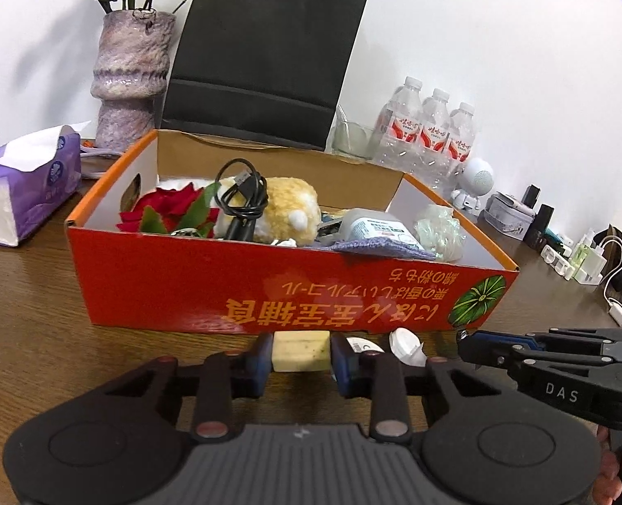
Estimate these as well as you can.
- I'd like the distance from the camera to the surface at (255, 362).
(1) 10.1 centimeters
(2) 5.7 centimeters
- 1
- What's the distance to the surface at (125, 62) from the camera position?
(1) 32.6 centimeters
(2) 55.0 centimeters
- 1
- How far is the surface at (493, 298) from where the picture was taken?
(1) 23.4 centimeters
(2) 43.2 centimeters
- 1
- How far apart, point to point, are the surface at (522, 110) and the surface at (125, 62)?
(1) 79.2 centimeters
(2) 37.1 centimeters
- 1
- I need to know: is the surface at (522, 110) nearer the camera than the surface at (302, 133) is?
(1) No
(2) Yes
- 1
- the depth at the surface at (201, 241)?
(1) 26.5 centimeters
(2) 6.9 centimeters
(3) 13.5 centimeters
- 3
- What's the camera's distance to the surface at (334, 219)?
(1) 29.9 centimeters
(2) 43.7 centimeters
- 1
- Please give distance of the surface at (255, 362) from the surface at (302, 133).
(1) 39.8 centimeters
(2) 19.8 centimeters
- 1
